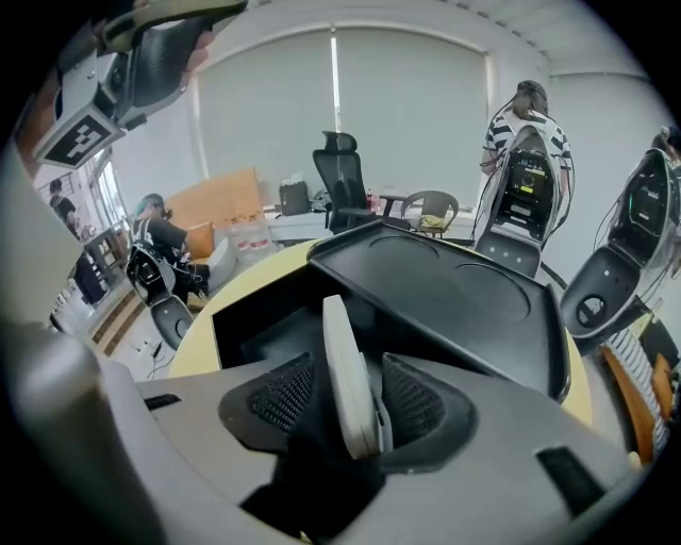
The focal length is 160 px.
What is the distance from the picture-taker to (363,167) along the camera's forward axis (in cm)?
218.6

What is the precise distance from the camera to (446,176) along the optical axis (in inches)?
84.42

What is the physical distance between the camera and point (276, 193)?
244.8 cm

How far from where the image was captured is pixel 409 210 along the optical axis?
2.294m

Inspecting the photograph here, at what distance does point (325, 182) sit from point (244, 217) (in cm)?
163.1

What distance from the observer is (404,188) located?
7.709ft

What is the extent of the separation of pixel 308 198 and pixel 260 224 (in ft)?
2.840

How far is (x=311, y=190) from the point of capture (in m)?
2.427

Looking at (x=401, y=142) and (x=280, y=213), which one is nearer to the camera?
(x=401, y=142)

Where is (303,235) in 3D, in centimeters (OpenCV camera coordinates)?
(-66.7, -67.8, 260.4)

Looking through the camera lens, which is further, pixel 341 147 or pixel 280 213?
pixel 280 213

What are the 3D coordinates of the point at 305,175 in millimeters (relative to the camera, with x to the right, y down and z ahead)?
(-600, -1597, 2277)

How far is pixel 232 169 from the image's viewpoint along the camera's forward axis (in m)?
2.146

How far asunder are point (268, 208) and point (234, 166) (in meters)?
0.953

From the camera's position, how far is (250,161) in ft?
6.874

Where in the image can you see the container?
[447, 288]

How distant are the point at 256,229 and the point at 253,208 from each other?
1.334 feet
